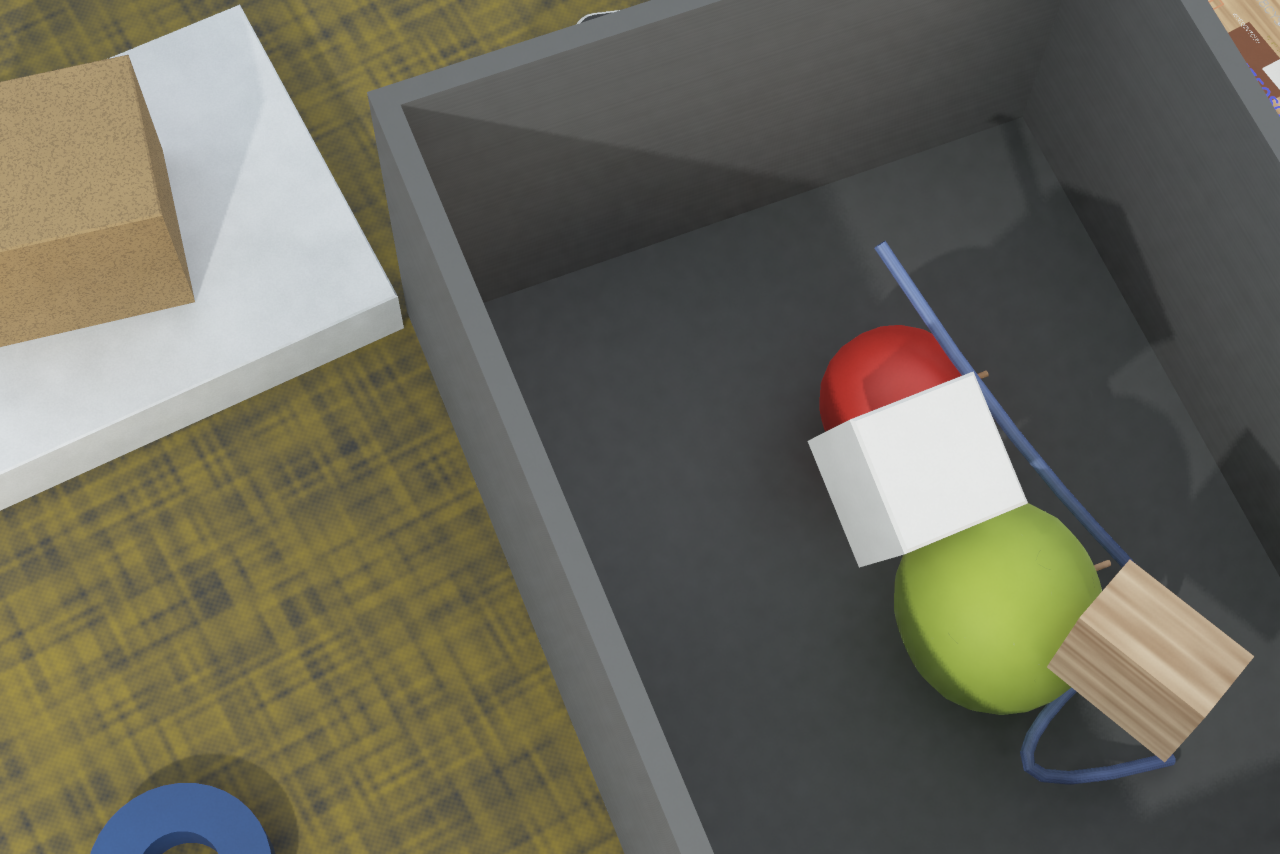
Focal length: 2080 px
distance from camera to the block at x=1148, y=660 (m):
0.710
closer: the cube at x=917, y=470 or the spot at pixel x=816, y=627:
cube at x=917, y=470
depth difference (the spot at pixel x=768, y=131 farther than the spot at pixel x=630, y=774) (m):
0.172
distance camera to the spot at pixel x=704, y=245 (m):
0.908
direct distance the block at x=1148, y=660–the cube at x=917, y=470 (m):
0.101
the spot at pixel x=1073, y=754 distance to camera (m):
0.817
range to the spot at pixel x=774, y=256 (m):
0.906
